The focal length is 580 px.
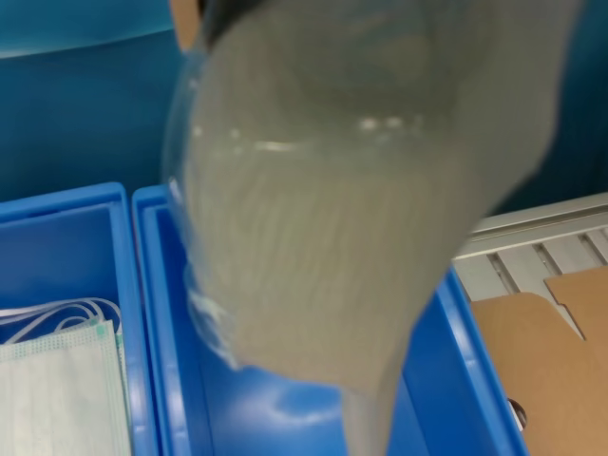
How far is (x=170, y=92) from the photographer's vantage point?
0.456m

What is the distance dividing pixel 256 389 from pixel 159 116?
22.9cm

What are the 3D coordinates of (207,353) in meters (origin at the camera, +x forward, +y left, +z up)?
(0.398, 0.067, -0.086)

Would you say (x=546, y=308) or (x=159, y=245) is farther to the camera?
(x=546, y=308)

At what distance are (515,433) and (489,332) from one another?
18.1 cm

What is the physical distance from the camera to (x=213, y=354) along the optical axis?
0.398 meters

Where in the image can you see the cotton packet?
[332,237]

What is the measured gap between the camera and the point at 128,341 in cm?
27.6

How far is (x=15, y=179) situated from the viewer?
1.551 ft

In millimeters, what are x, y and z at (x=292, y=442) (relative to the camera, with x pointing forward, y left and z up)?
(369, 9, -135)

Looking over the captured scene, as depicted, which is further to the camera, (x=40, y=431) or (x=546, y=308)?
(x=546, y=308)

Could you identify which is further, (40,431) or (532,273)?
(532,273)

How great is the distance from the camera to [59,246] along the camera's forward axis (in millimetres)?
327

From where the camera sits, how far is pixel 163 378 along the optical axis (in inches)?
10.60

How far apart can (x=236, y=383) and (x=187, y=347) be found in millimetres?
68

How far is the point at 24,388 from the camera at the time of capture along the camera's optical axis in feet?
1.191

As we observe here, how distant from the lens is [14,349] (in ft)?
1.233

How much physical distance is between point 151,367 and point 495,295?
286mm
